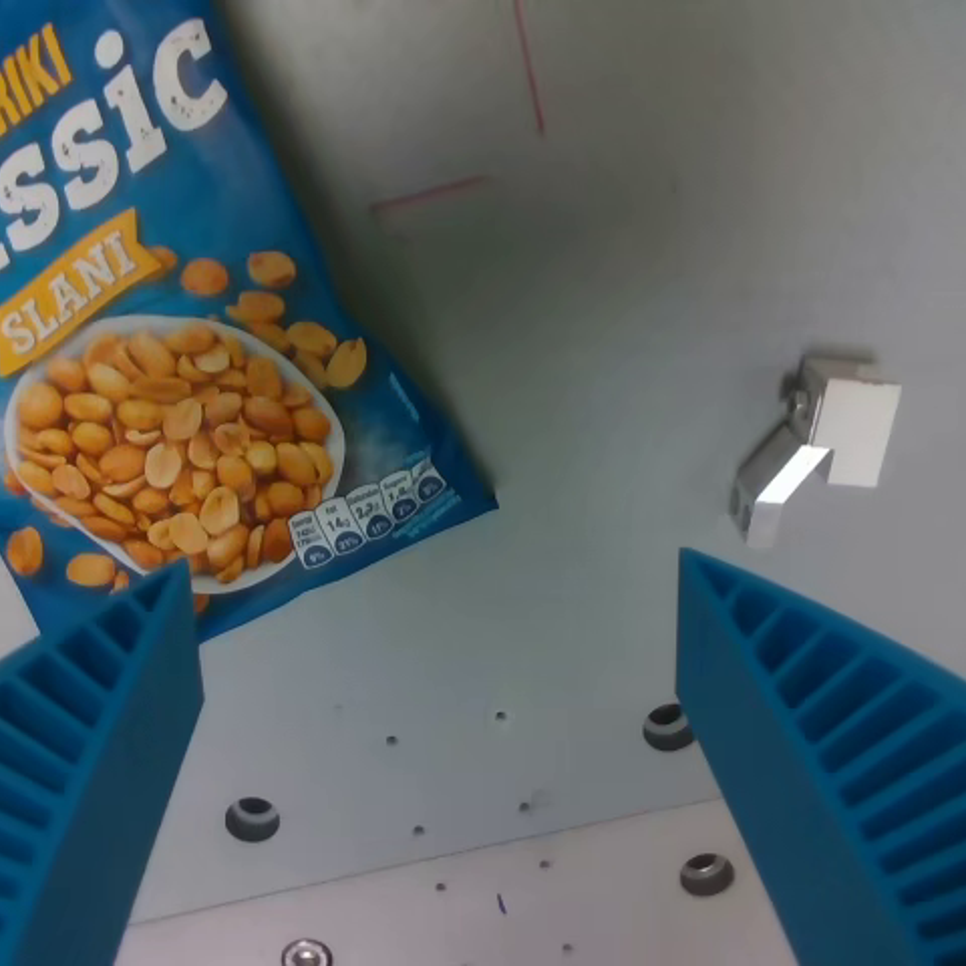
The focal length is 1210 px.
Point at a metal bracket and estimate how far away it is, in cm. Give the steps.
Pixel: (836, 431)
Edges: (772, 433), (862, 486)
Apparent size = √((862 − 772)² + (486 − 433)²) = 104 px
True size ≈ 2.3 cm
Distance from the camera = focal length × true size ÷ apparent size = 1210 × 2.3 ÷ 104 = 26.8 cm
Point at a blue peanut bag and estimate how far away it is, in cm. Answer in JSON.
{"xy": [41, 226], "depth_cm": 24.4}
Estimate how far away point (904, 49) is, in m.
0.246
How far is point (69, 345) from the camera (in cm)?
25.4
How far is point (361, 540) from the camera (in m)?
0.276
